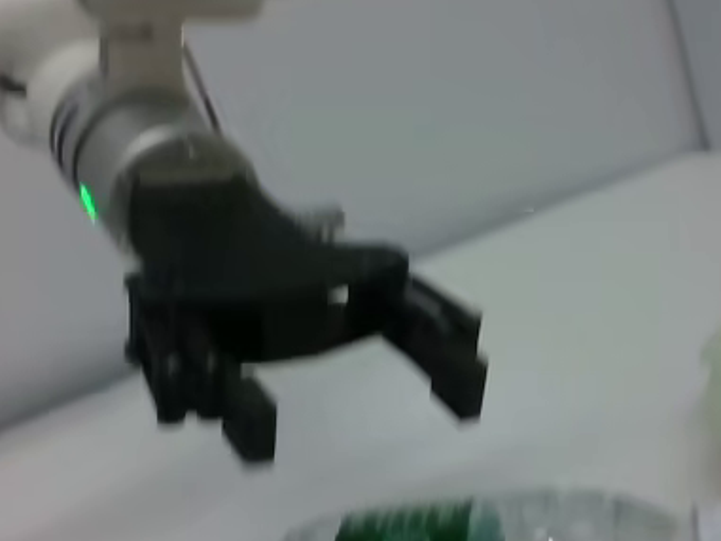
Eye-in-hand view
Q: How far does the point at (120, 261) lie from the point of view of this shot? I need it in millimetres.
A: Roughly 857 millimetres.
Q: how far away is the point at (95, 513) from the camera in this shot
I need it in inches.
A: About 26.1 inches from the camera.
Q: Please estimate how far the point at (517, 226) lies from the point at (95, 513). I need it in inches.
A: Looks like 15.8 inches.
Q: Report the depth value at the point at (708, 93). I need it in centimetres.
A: Looks like 89.1 centimetres.
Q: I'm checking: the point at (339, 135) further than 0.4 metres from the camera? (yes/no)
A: Yes.
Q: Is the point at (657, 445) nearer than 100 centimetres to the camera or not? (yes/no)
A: Yes.
